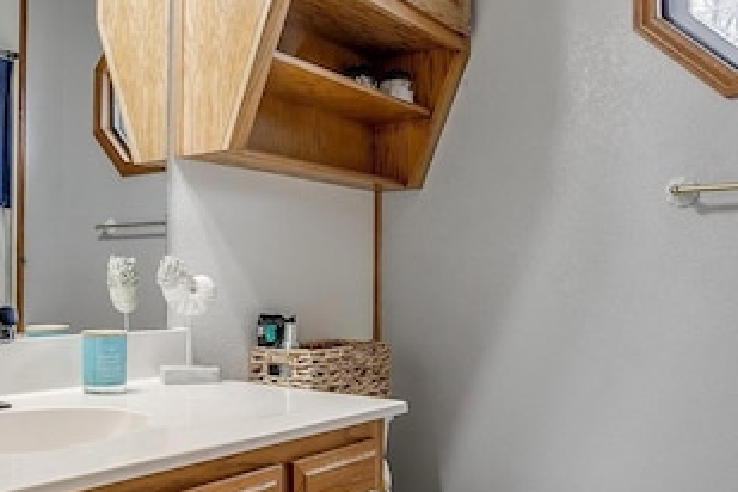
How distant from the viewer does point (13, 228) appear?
1.44m

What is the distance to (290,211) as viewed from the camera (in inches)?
82.0

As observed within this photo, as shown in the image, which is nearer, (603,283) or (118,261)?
(118,261)

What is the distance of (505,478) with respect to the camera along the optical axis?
2141 millimetres

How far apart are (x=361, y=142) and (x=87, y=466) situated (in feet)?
5.48

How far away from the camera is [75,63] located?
5.23 feet

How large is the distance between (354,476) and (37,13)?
3.83 ft

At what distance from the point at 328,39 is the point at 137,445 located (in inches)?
60.6

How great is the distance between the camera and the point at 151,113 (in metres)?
1.73

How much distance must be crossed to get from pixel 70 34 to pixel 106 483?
1.13 meters

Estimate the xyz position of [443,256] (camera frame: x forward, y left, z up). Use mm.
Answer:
(2308, -217, -39)

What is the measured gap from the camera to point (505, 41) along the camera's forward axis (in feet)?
7.34

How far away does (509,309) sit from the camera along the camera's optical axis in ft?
7.13

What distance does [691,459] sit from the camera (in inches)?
75.1

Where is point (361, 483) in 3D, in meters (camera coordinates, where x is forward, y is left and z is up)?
(1.27, 0.02, -0.42)

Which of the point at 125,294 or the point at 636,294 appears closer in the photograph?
the point at 125,294

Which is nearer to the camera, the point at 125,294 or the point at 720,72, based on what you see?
the point at 125,294

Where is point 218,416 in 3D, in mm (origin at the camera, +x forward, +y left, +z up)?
(1174, 253, -285)

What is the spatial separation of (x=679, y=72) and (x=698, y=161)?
231 millimetres

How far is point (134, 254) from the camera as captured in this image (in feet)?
5.45

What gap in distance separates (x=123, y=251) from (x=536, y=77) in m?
1.26
